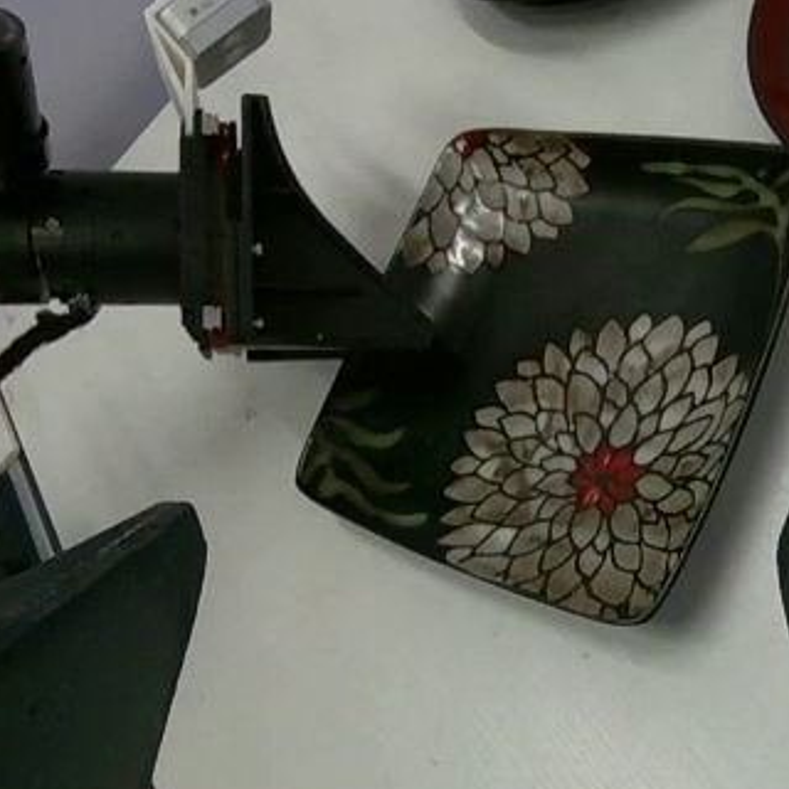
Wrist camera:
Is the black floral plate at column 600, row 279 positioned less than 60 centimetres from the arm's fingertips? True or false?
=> true
